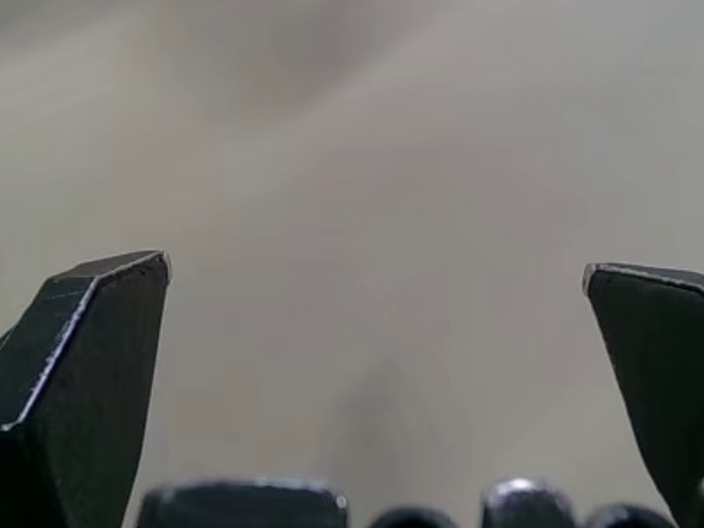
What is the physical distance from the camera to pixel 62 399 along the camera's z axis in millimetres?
63

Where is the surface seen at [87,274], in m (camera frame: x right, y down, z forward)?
(-0.030, 0.001, 0.079)

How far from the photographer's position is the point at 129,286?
0.276ft

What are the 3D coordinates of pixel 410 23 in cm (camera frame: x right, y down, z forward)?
(1.7, -7.1, 20.6)

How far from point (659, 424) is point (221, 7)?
173 mm

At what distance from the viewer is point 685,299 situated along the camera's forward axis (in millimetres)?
79

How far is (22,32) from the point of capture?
0.673ft

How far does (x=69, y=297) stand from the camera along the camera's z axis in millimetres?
73

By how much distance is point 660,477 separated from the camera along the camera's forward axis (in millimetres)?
86

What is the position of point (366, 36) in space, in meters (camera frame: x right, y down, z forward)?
(0.004, -0.067, 0.203)

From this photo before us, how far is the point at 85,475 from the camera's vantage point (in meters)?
0.07

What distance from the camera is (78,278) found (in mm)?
77

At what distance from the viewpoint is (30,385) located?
0.06 metres
